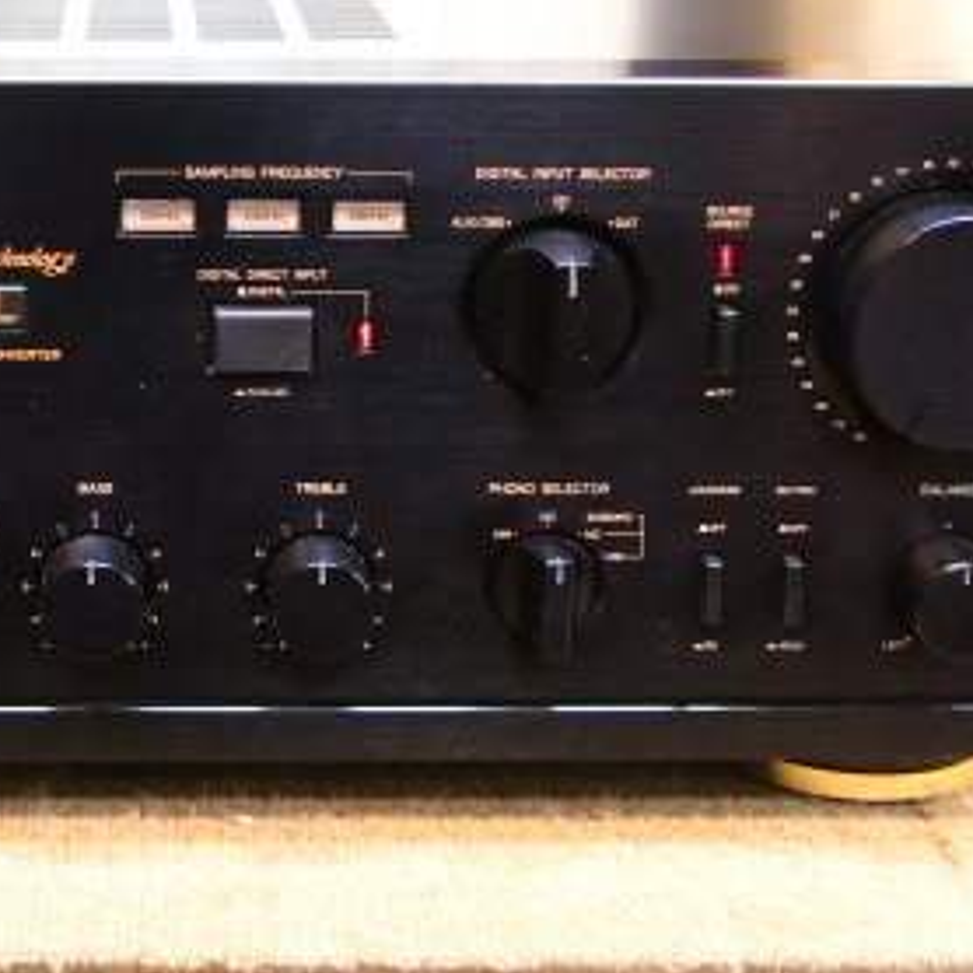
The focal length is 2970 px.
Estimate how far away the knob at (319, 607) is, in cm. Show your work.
Edges: (319, 532), (319, 665)
True size ≈ 2.9 cm
Size in the image = 665 - 532 = 133 px
Distance from the camera = focal length × true size / size in the image = 2970 × 2.9 / 133 = 64.8 cm
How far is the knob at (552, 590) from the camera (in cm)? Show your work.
Edges: (545, 533), (545, 663)
True size ≈ 2.8 cm
Size in the image = 663 - 533 = 130 px
Distance from the camera = focal length × true size / size in the image = 2970 × 2.8 / 130 = 64.0 cm
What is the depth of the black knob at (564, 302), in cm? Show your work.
Edges: (553, 224), (553, 403)
True size ≈ 3.8 cm
Size in the image = 403 - 224 = 179 px
Distance from the camera = focal length × true size / size in the image = 2970 × 3.8 / 179 = 63.1 cm
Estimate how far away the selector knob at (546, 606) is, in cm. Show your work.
Edges: (546, 533), (546, 664)
True size ≈ 2.8 cm
Size in the image = 664 - 533 = 131 px
Distance from the camera = focal length × true size / size in the image = 2970 × 2.8 / 131 = 63.5 cm
